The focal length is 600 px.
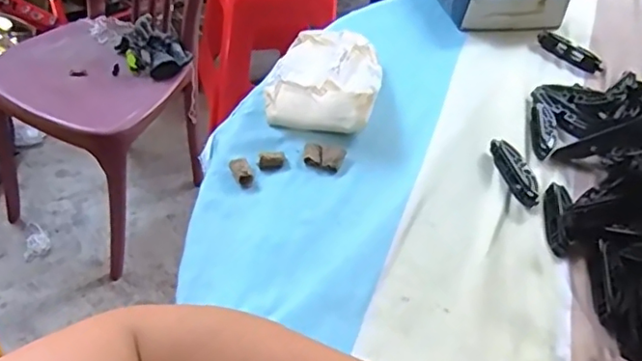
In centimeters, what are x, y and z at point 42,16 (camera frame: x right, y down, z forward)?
(-87.5, -51.5, 181.9)

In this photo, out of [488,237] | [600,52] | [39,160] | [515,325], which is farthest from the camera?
[39,160]

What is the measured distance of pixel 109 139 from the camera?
1.168 metres

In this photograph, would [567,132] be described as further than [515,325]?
Yes

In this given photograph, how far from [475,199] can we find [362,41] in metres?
0.229

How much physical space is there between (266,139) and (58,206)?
1258 mm

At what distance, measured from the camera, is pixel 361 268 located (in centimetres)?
47.0

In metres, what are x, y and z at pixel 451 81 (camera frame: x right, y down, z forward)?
(0.145, -0.111, 0.678)

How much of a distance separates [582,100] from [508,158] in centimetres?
14.3

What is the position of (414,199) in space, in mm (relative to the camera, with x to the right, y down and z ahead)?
(82, 17, 534)

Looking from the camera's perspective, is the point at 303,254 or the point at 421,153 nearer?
the point at 303,254

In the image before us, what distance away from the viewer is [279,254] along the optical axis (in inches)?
18.62

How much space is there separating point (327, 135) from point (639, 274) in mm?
283

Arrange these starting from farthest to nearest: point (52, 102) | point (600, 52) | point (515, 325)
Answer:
point (52, 102)
point (600, 52)
point (515, 325)

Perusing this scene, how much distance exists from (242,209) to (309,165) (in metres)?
0.081

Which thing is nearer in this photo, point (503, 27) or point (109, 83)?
point (503, 27)

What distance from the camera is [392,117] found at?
62.0 centimetres

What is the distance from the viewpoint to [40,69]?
130.4 centimetres

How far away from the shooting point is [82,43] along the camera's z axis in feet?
4.526

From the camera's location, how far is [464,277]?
482 millimetres

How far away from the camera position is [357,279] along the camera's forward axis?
0.462 meters

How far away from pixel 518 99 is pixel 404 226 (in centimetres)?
24.2

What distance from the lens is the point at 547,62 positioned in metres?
0.743
